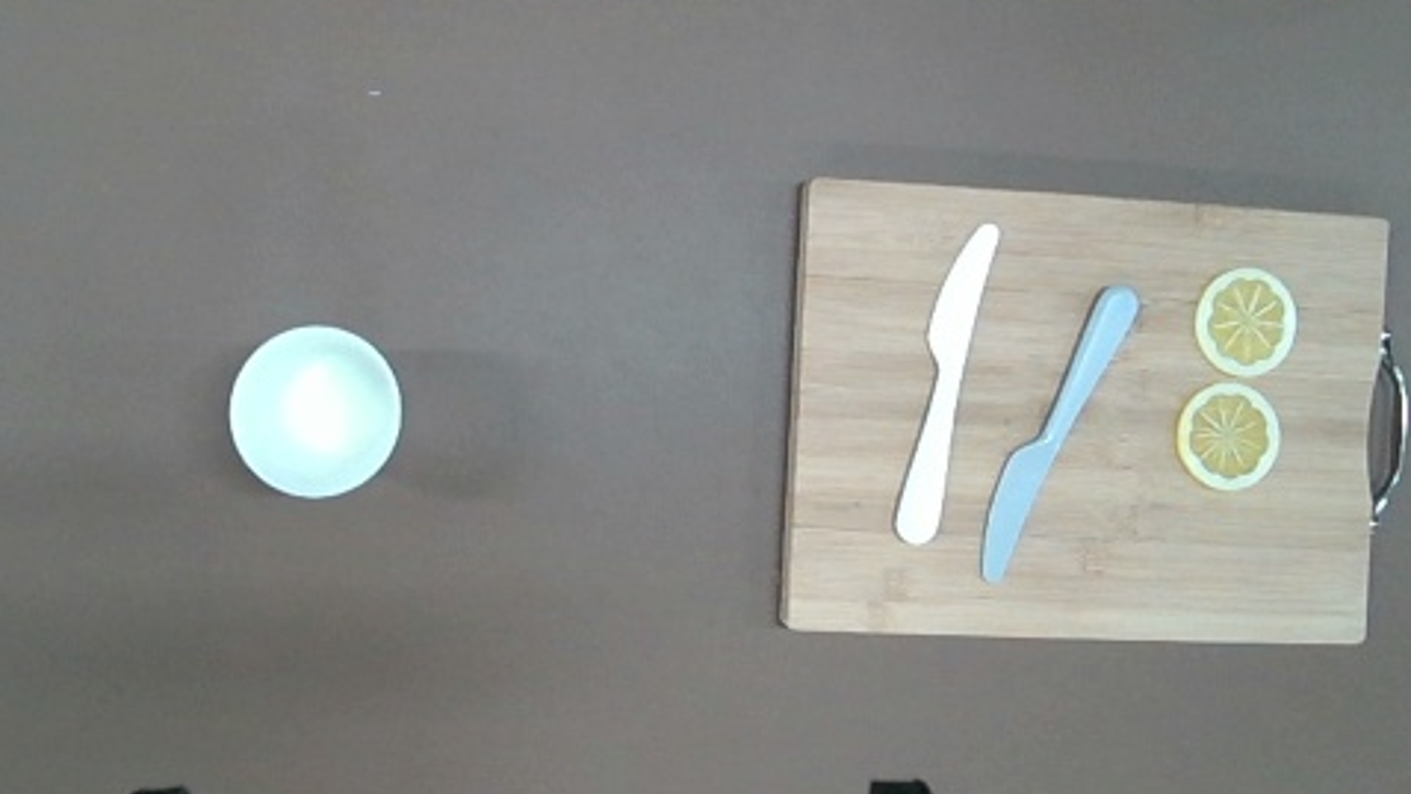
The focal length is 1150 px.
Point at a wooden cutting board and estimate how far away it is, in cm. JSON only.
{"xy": [1134, 550], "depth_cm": 62.0}
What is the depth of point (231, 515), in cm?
58.7
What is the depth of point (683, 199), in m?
0.606
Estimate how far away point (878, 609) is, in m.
0.608
